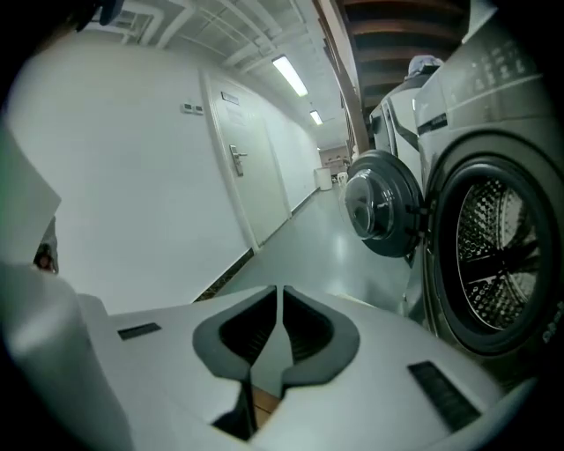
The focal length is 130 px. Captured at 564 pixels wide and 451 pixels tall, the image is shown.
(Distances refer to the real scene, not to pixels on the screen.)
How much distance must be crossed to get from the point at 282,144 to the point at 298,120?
2.013 metres

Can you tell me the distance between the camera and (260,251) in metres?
1.426

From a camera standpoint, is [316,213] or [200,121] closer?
[200,121]

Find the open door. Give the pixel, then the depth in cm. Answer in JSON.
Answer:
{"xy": [378, 207], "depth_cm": 43.1}

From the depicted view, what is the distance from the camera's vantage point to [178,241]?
73.7 centimetres

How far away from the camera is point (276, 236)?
5.556 ft

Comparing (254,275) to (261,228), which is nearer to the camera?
(254,275)

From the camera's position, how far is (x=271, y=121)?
78.80 inches

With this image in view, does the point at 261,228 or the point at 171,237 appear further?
the point at 261,228

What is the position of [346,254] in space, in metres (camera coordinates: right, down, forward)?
(0.517, 0.256, 0.998)

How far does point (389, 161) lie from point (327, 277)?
0.754 m

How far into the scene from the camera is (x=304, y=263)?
104.1cm

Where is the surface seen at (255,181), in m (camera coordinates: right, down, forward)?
(-0.330, -0.494, 1.516)

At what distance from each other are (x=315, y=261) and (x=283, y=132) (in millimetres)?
2518

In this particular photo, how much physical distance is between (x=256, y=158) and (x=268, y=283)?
4.700 feet

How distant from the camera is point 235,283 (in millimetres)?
1004

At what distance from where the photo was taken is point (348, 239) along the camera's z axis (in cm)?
119.3

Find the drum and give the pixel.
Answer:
(499,256)

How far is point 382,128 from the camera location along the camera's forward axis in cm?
63.6
